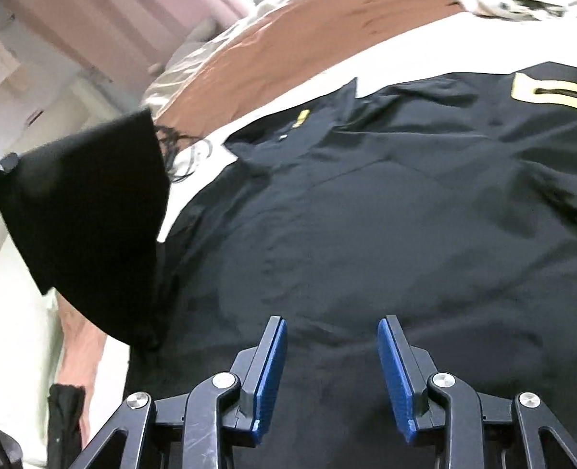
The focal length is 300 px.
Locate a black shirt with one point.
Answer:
(423, 231)

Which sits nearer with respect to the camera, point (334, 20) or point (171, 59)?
point (334, 20)

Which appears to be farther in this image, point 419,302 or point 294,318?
point 294,318

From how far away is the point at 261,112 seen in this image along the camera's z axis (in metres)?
0.588

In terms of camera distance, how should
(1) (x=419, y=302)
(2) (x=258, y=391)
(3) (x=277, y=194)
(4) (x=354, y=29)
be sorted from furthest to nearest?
(4) (x=354, y=29) > (3) (x=277, y=194) > (1) (x=419, y=302) > (2) (x=258, y=391)

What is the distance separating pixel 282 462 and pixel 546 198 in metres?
0.260

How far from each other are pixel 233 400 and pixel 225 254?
0.947 feet

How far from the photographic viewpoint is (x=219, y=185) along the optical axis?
18.86 inches

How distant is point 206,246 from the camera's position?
1.312ft

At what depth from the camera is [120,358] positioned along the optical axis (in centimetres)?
44.7

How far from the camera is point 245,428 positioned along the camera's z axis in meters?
0.064

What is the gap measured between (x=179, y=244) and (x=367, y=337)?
36.5cm

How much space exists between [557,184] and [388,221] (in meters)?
0.136

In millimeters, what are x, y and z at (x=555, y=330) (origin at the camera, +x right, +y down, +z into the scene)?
(141, 51, 106)

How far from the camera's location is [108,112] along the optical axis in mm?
1310

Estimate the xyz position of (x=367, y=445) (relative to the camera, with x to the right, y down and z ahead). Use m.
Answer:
(0.042, 0.125, 0.140)

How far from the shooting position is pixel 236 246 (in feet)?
1.138

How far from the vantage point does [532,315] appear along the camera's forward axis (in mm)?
121
